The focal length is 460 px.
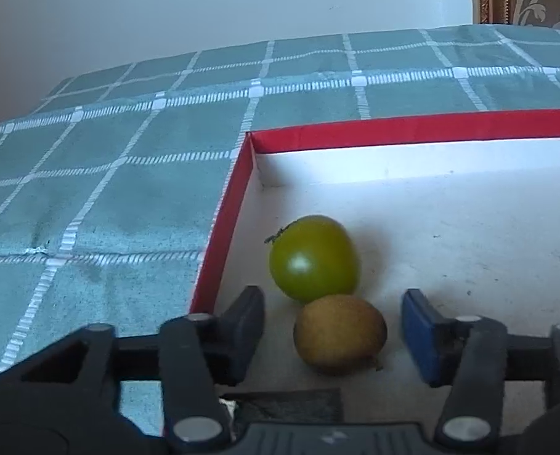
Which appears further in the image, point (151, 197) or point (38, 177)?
point (38, 177)

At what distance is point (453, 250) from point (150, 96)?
1.065 ft

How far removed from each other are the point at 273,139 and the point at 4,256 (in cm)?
18.1

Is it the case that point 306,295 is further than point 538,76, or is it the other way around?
point 538,76

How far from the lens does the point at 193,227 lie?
247mm

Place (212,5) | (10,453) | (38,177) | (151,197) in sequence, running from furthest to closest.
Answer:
(212,5)
(38,177)
(151,197)
(10,453)

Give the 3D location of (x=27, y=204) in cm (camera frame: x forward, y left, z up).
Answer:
(29.6, 18.3, 1.3)

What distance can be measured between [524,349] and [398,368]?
2.79 inches

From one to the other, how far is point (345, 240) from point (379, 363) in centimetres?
4.8

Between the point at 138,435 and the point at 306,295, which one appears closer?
the point at 138,435

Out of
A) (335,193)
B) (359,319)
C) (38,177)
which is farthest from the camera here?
(38,177)

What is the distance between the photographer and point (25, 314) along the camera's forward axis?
20.7cm

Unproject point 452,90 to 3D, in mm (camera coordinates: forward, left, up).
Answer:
(349, -142, 113)

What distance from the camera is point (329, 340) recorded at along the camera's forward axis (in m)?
0.143

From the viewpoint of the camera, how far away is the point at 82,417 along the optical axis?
63 mm

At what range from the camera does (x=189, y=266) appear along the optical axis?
0.722ft

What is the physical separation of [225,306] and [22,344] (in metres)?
0.108

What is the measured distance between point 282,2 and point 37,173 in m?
0.527

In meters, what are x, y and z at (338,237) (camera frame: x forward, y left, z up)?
(0.173, -0.022, -0.004)

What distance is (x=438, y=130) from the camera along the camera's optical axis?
0.235 metres

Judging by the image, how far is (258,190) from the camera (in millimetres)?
247

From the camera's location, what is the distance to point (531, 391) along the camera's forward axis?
0.132 metres

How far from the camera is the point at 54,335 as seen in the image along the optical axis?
19.5 cm
